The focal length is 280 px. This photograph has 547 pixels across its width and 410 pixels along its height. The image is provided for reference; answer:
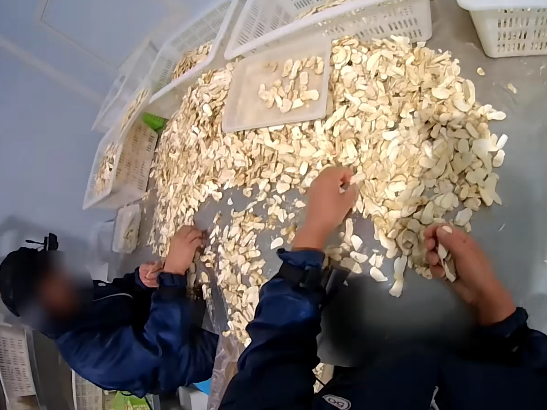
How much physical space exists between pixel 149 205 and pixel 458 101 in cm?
113.1

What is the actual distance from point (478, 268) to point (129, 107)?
126.0cm

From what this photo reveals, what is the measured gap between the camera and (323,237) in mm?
441

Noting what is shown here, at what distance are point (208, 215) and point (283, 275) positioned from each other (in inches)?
17.24

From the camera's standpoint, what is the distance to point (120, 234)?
1214 millimetres

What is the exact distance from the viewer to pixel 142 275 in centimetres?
85.2

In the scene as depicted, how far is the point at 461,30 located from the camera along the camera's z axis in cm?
45.4

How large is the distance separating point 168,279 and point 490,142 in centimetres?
77.6

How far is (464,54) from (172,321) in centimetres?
92.9

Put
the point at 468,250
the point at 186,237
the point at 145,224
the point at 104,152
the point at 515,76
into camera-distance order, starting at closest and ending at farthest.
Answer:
the point at 468,250 → the point at 515,76 → the point at 186,237 → the point at 145,224 → the point at 104,152

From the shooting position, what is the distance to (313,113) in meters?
0.533

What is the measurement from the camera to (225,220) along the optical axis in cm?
74.6

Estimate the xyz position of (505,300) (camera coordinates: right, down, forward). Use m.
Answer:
(0.303, 0.141, 0.262)

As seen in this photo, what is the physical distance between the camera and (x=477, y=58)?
416 mm

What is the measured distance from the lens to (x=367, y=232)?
48.7 centimetres

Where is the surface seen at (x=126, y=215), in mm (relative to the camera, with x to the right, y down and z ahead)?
(-714, 60, 1214)

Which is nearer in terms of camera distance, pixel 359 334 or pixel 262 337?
pixel 262 337

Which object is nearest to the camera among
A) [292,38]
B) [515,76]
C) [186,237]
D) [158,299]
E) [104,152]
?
[515,76]

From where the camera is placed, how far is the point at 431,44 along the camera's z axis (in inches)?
19.31

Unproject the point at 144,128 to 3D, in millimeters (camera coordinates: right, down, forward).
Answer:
(-617, -336, 1167)

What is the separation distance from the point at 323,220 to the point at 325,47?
15.20 inches

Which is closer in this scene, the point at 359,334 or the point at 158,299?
the point at 359,334
